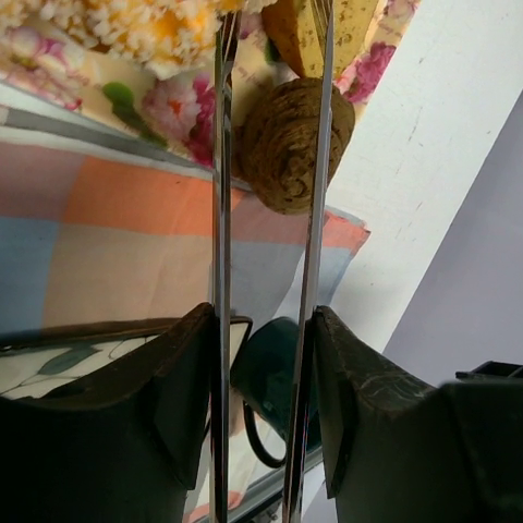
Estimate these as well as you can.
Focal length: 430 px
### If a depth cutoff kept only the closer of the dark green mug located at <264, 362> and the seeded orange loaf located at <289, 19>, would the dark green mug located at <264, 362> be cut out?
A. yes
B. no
A.

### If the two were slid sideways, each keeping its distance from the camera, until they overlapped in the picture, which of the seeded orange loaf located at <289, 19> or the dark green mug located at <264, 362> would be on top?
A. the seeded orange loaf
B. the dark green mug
A.

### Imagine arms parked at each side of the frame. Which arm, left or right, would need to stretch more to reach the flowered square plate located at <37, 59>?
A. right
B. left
A.

